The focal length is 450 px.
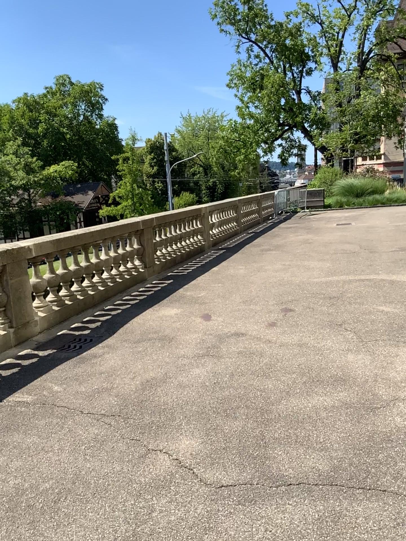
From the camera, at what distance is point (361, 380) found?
10.7 feet

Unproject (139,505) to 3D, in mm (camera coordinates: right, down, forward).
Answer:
(-309, 1191, 2227)

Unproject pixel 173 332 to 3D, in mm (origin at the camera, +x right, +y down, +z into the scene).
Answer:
(-314, 737, 4930)

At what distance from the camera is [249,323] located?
4.87 metres

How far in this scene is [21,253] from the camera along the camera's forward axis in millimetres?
4938

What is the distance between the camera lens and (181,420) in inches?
118

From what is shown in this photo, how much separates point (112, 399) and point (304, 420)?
142 cm

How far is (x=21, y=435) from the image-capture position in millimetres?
2965

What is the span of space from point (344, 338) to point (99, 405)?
2.22m

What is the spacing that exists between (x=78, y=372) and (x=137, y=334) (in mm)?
1083

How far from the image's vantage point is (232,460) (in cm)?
252

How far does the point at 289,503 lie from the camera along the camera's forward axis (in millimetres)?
2158

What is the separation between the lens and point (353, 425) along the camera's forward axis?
275cm

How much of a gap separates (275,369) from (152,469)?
1.45 m

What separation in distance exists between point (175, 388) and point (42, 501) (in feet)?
4.36

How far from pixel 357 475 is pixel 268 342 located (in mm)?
1972

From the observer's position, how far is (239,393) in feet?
10.8

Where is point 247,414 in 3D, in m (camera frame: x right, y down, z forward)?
(0.30, 1.00, 2.99)
